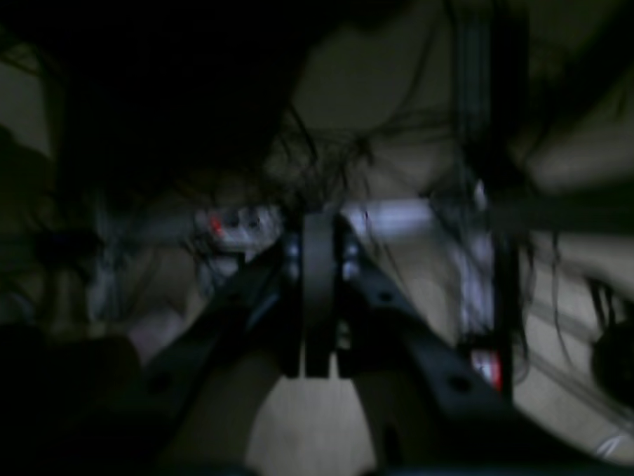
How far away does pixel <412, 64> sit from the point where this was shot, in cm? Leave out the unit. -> 69.7
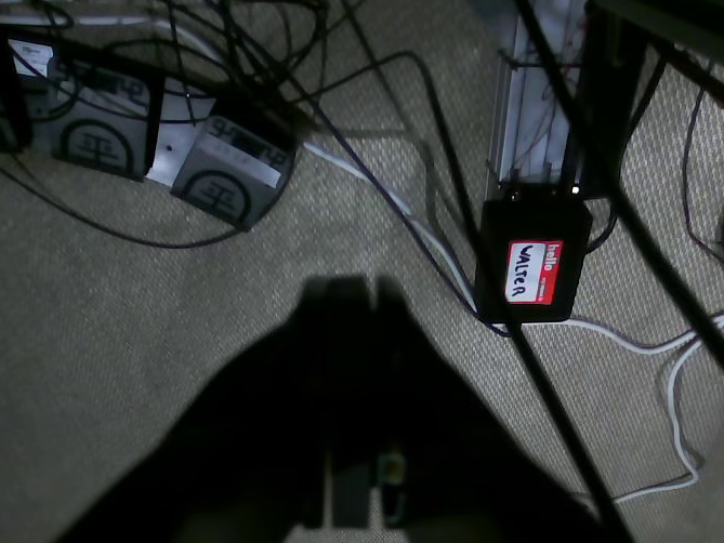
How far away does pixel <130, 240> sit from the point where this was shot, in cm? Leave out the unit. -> 59.8
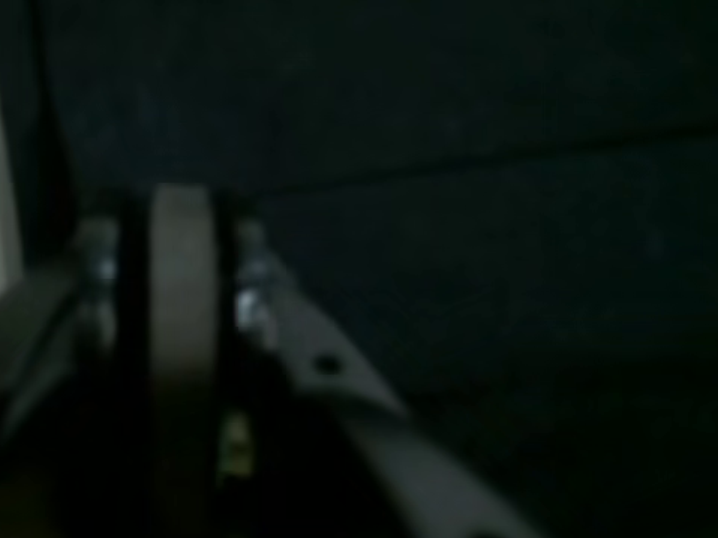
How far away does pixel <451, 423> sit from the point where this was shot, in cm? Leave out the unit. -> 16.7
